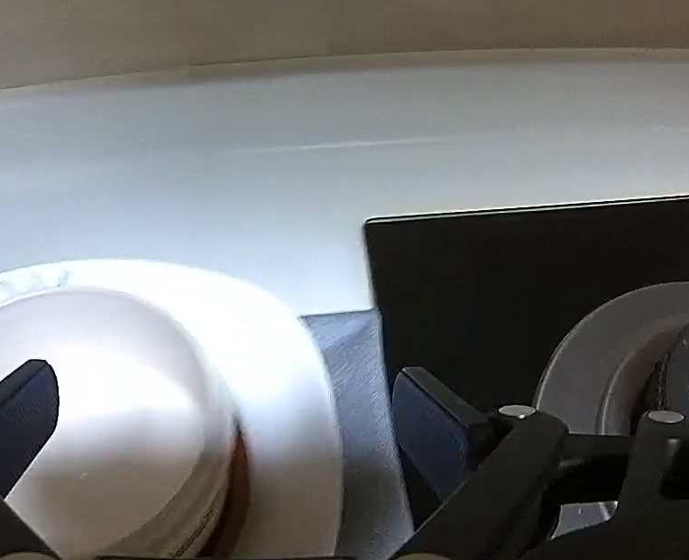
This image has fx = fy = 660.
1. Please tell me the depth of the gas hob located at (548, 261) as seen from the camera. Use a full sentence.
From the lens, the gas hob located at (548, 261) is about 35.9 cm away.
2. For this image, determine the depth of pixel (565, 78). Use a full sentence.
The distance between the camera and pixel (565, 78) comes out to 41.9 cm.
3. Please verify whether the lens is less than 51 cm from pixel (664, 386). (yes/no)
yes
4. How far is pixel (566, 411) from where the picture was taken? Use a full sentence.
Measured from the camera, pixel (566, 411) is 29.1 cm away.
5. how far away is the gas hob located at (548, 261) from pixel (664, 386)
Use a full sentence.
distance from pixel (664, 386) to the gas hob located at (548, 261) is roughly 11.7 cm
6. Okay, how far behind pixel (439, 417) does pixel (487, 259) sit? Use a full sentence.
Taking pixel (439, 417) as the reference, pixel (487, 259) is farther away by 24.7 cm.
